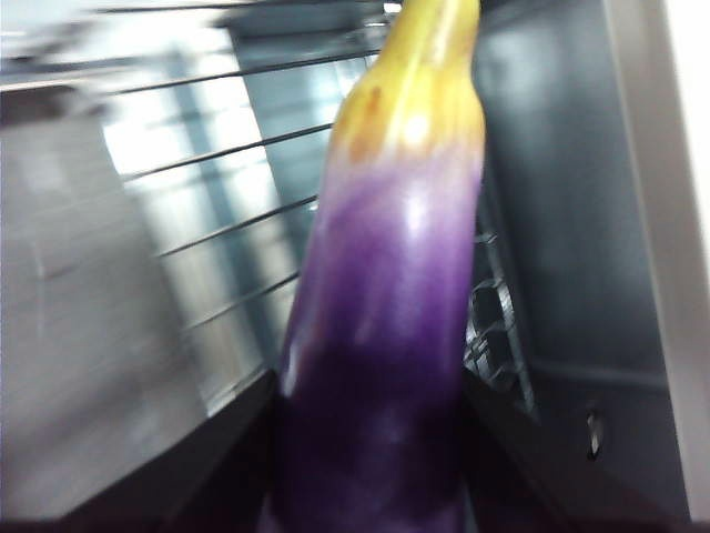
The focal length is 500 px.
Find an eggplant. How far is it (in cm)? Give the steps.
Position in the image: (388, 333)
Opposite edges: (305, 260), (471, 273)
Span in pixels = √((471 - 305)² + (273 - 260)²) = 167 px
Real span ≈ 3.3 cm
Distance = focal length · real span / span in pixels = 500 · 3.3 / 167 = 9.9 cm
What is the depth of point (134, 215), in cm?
21.0
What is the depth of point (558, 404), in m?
0.359
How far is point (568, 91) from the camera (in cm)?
29.1
